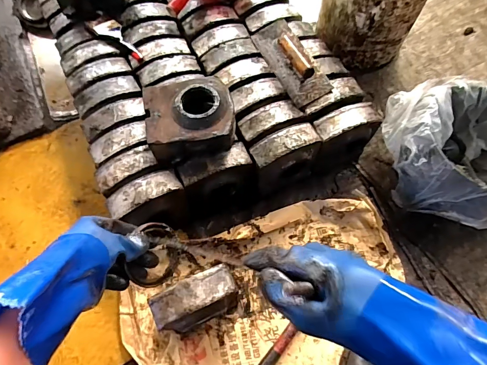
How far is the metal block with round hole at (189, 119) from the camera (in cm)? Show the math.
Endpoints: (145, 127), (234, 110)
Real size ~ 19.9 cm
Size in pixels = sqrt((234 - 145)**2 + (127 - 110)**2) = 91 px
Focal length ~ 330 px
Distance = focal length * real size / size in pixels = 330 * 19.9 / 91 = 72.2 cm
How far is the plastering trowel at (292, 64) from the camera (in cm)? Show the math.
Endpoints: (267, 26), (317, 99)
Real size ~ 22.0 cm
Size in pixels = sqrt((317 - 267)**2 + (99 - 26)**2) = 88 px
Distance = focal length * real size / size in pixels = 330 * 22.0 / 88 = 82.5 cm
